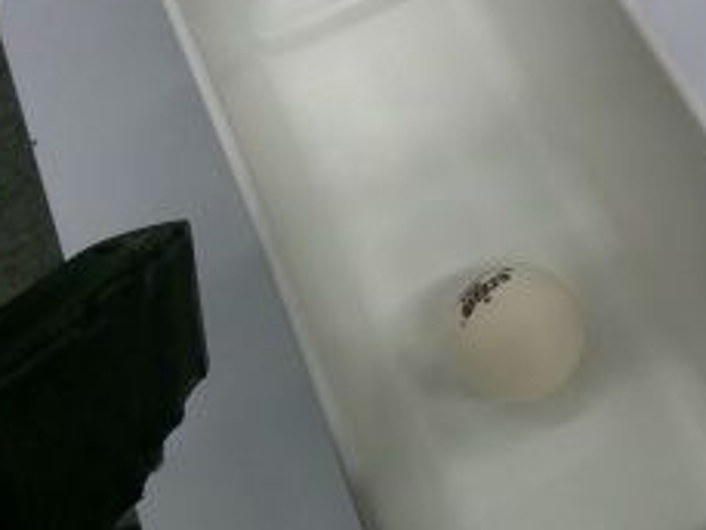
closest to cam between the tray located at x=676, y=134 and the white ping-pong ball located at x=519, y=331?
For the tray located at x=676, y=134 versus the white ping-pong ball located at x=519, y=331, closer to the camera is the tray.
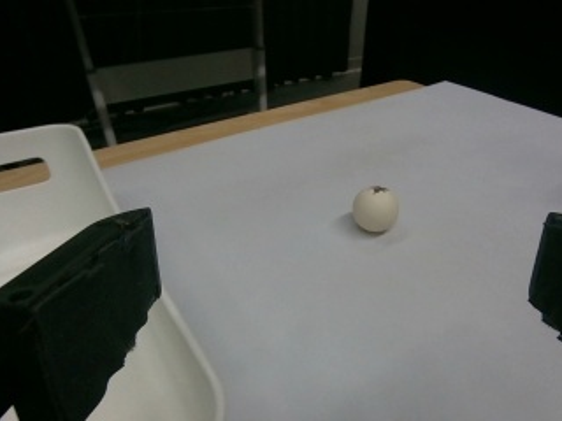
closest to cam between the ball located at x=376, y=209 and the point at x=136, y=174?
For the ball located at x=376, y=209 versus the point at x=136, y=174, closer to the camera is the ball located at x=376, y=209.
